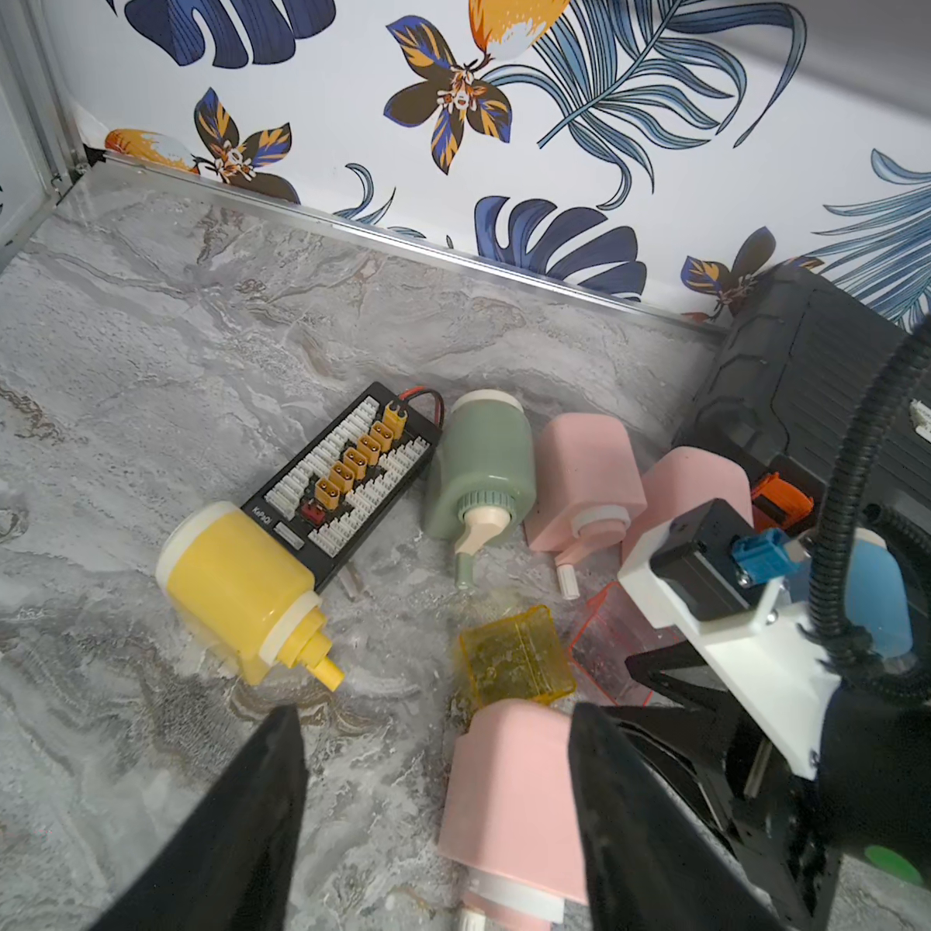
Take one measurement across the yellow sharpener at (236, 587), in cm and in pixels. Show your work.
Real size ≈ 11.4 cm
Endpoints: (176, 530), (338, 685)
Apparent size = √((338 − 176)² + (685 − 530)²) = 224 px
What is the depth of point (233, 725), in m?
0.275
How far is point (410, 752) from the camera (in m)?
0.287
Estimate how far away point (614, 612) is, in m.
0.358
